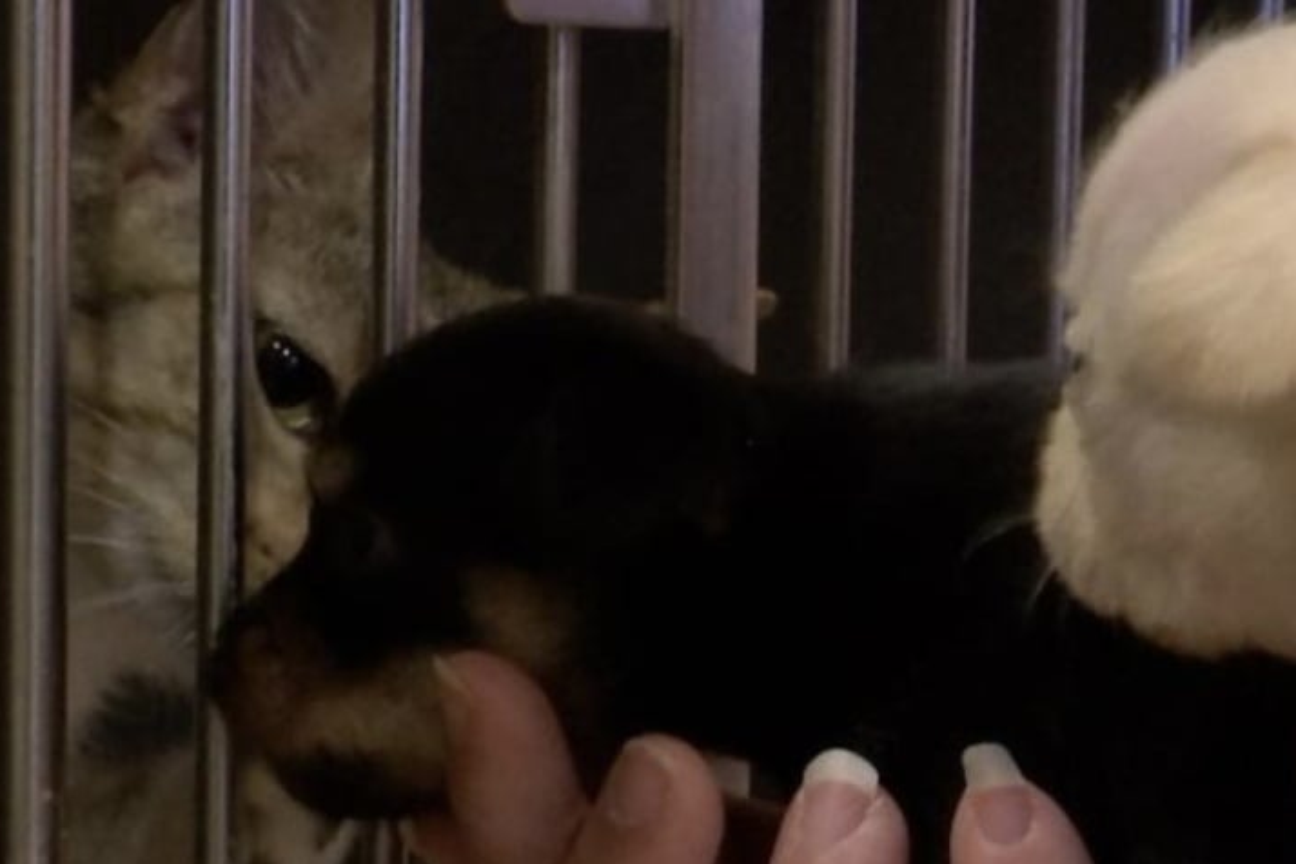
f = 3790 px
Input: What distance separates the shiny metal rod at column 559, row 162 from the camera?
a) 221 centimeters
b) 79 centimeters
c) 132 centimeters
d) 47 centimeters
Output: d
Input: From the camera's point of view, is pixel column 570, row 329 or pixel column 1253, row 494 farther away?
a) pixel column 570, row 329
b) pixel column 1253, row 494
Output: a
Input: What's the camera depth reading for pixel column 418, row 541?
a) 22 centimeters
b) 44 centimeters
Output: b
Input: Guess how far pixel column 293, row 24 is from the lens.
a) 52 centimeters
b) 34 centimeters
c) 22 centimeters
Output: a
